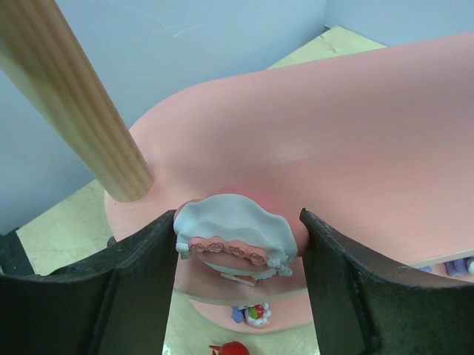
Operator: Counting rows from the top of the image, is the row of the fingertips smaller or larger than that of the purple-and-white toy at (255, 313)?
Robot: The row number is smaller for the fingertips.
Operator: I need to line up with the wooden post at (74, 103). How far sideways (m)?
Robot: 0.069 meters to the left, more or less.
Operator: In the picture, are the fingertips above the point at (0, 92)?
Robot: No.
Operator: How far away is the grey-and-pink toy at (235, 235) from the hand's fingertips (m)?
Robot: Approximately 0.042 meters.
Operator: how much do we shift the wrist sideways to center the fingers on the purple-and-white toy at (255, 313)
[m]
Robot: Something like 0.013 meters to the right.
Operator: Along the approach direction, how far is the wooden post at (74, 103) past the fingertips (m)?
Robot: 0.020 meters forward.
